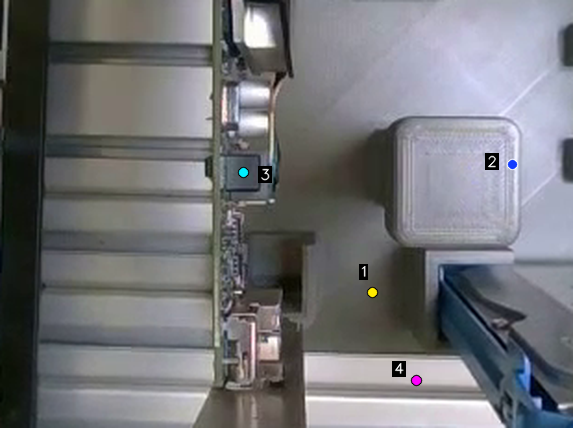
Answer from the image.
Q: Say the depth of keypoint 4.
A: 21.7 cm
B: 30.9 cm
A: B
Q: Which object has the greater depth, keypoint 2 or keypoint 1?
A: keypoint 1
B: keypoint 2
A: A
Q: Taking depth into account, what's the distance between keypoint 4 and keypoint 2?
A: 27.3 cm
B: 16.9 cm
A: B
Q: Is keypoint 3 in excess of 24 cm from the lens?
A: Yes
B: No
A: B
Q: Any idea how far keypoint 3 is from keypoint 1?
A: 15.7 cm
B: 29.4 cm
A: A
